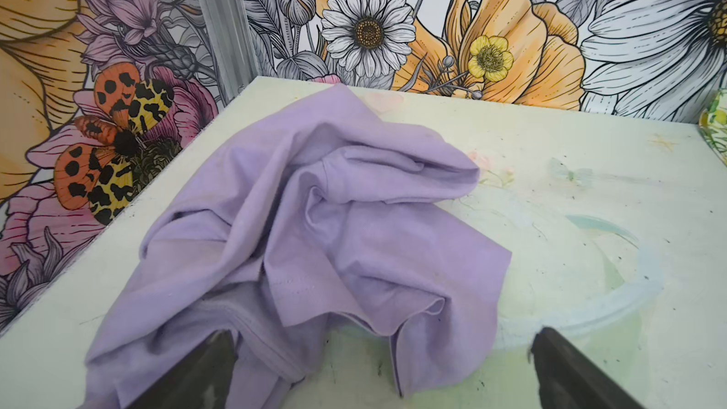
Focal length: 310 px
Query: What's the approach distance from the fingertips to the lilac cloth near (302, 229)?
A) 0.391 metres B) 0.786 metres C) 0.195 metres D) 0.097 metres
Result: D)
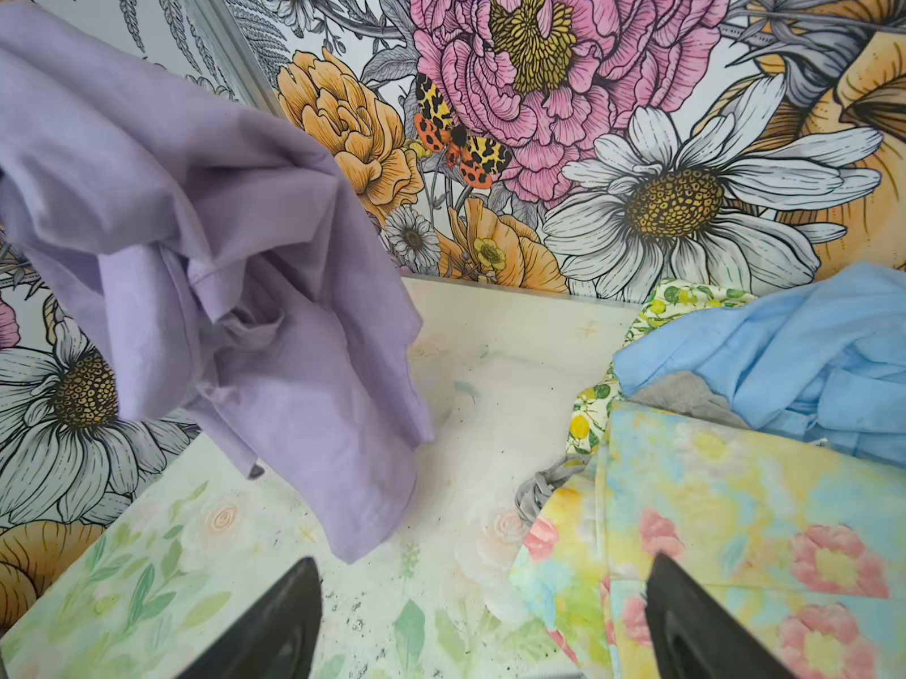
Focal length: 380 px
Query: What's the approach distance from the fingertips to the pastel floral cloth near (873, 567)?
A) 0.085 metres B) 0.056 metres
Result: A)
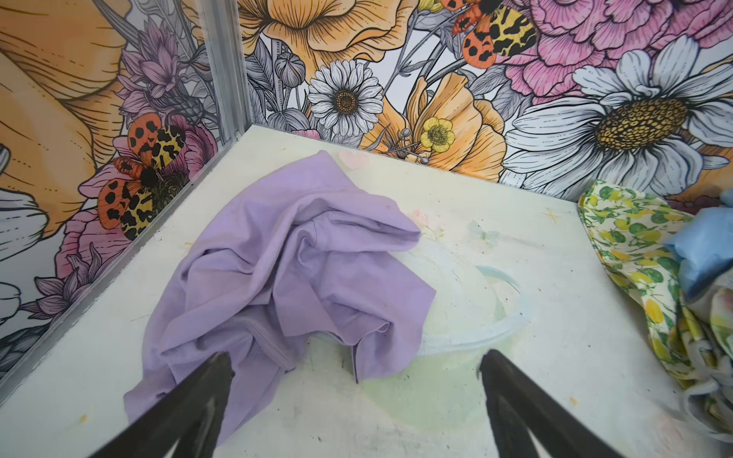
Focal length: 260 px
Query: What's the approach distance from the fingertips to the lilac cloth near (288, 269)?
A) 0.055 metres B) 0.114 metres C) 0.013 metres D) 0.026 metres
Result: B)
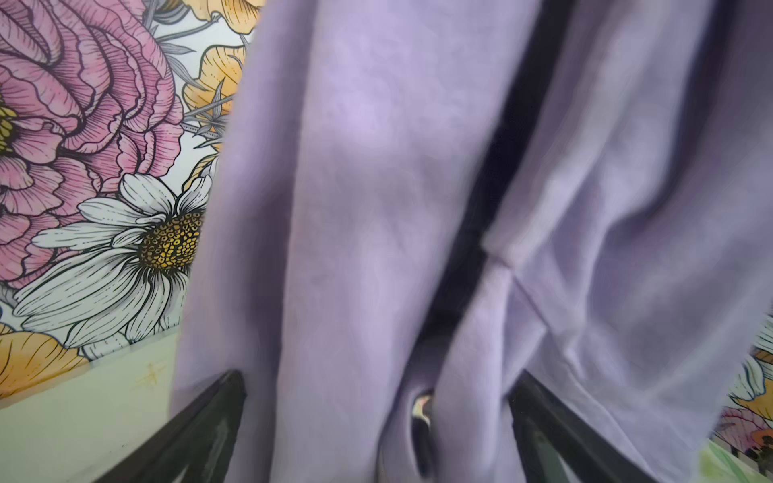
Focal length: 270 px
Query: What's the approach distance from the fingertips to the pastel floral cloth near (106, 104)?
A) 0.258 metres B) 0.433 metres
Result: A)
